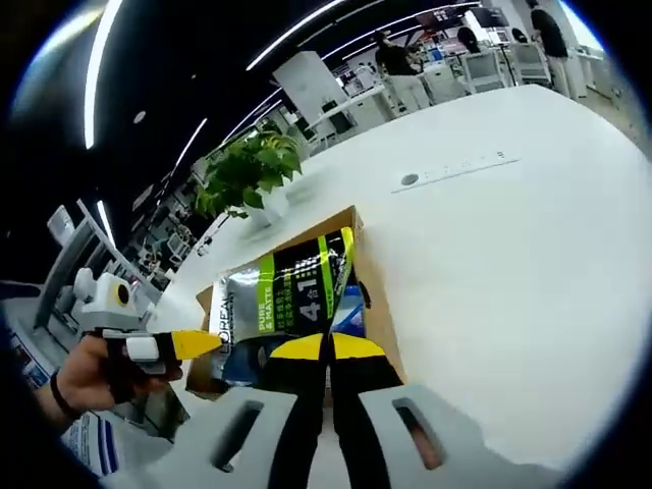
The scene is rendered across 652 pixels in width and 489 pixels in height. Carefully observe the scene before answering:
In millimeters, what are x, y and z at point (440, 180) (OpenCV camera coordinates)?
(218, -115, 360)

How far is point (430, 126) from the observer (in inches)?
22.12

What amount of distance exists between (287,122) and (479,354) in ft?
20.149

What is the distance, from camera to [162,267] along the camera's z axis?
4.195 m

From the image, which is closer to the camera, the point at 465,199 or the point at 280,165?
the point at 465,199

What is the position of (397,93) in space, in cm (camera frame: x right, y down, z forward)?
(84.9, -177.3, 203.4)

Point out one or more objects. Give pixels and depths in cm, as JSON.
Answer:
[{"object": "white table", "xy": [509, 265], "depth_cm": 18.1}]

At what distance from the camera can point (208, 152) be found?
16.667ft

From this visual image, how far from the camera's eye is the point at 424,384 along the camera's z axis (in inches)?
6.30

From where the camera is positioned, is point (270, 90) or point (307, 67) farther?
point (270, 90)

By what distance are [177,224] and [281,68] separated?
5.059 metres

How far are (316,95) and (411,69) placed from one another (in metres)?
3.525

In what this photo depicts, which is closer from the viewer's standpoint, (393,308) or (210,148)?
(393,308)

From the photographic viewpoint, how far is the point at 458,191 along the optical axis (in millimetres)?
313

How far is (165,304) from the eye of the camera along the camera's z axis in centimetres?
96.1

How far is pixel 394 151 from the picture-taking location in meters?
0.569

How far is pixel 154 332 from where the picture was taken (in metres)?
0.780

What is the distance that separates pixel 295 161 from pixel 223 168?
21.8cm
